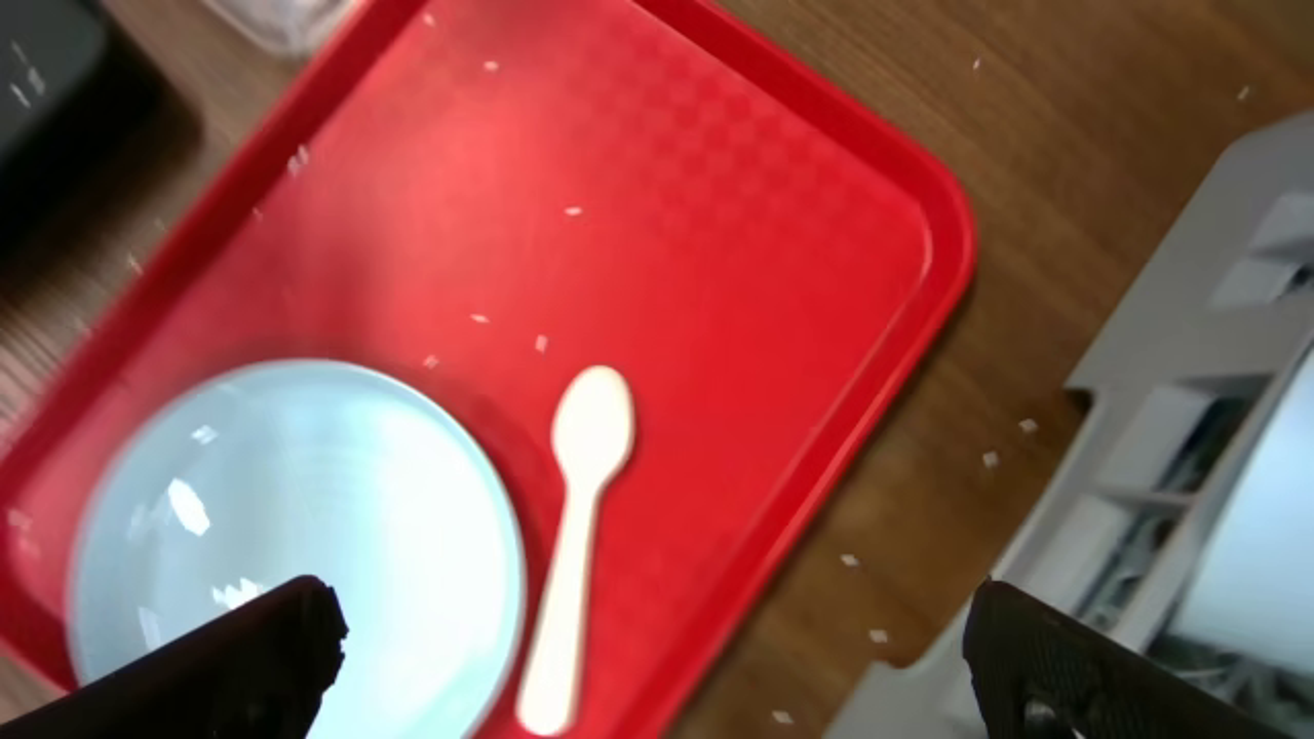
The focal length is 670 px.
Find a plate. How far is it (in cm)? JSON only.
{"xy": [290, 542], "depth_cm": 29.2}
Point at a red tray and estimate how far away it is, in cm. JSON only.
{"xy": [719, 206], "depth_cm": 31.2}
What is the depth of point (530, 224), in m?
0.31
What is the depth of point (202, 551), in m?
0.29
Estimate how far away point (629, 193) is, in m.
0.31
